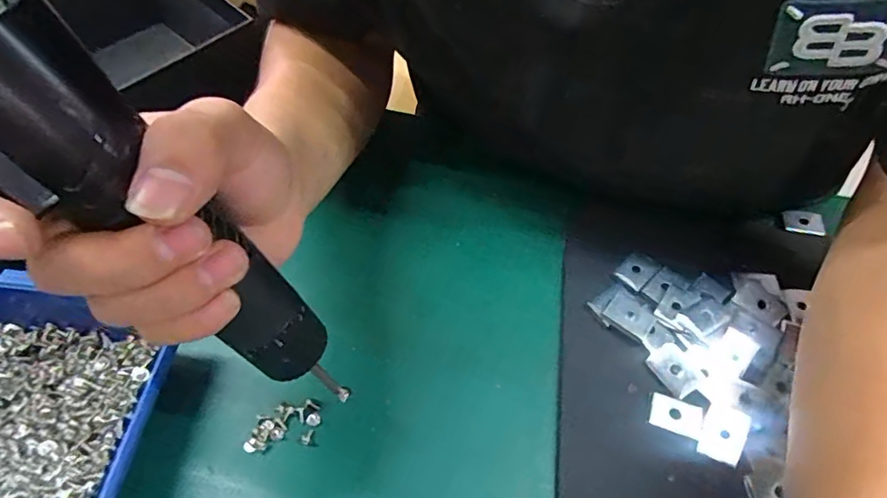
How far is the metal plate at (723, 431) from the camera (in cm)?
28.4
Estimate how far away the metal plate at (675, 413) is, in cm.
29.2
